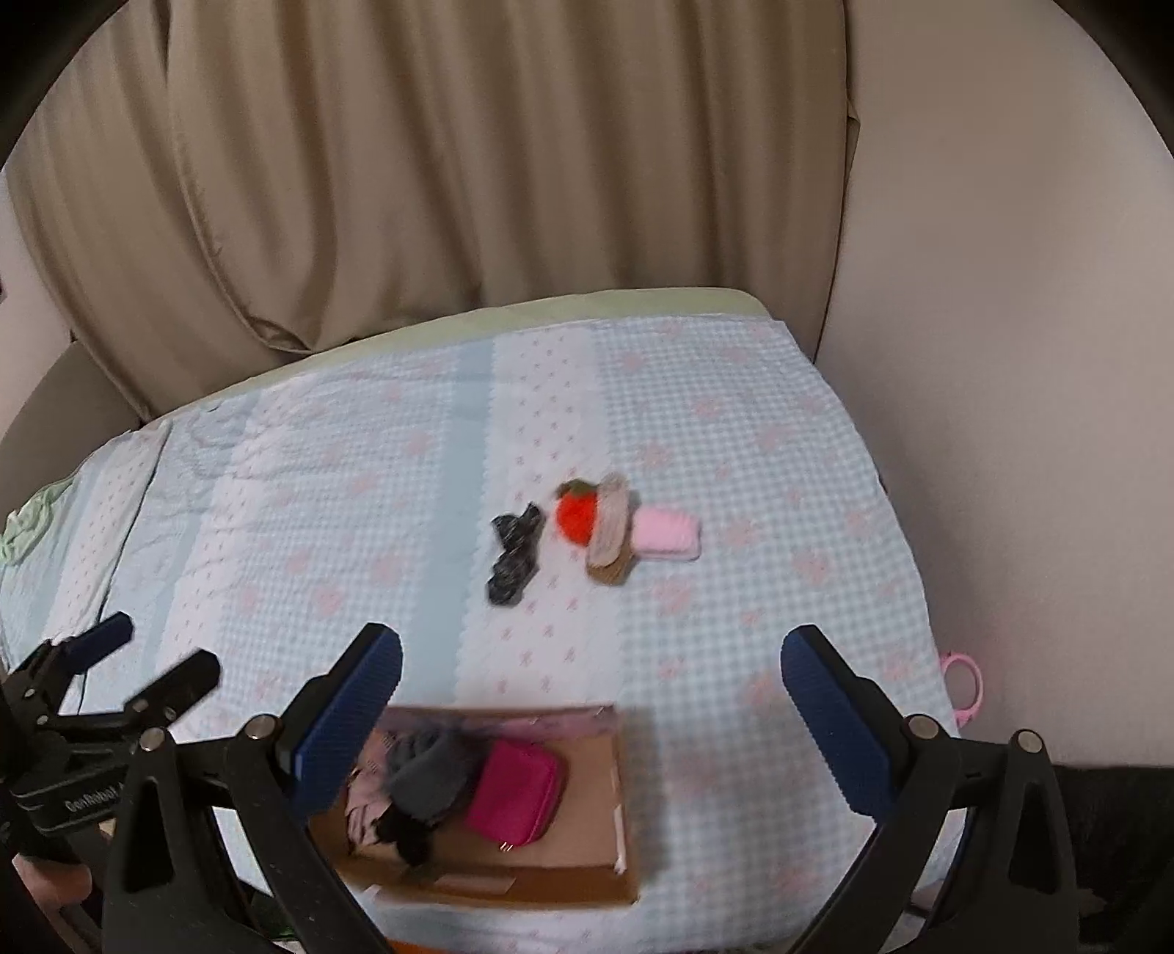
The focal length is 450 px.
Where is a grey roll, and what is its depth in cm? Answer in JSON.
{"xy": [426, 778], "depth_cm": 31.3}
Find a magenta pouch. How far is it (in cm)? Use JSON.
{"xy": [518, 800], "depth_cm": 31.5}
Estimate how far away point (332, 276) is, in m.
0.765
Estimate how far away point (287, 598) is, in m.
0.496
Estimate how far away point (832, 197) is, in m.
0.675
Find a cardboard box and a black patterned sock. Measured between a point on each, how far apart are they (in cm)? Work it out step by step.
Cardboard box: at (588, 881), depth ≈ 26.7 cm
Black patterned sock: at (514, 555), depth ≈ 48.1 cm
Offset across the image ≈ 26.1 cm
Depth offset = 48.1 − 26.7 = 21.4 cm
Total distance = √(offset across the image² + depth offset²) = √(26.1² + 21.4²) = 33.8 cm
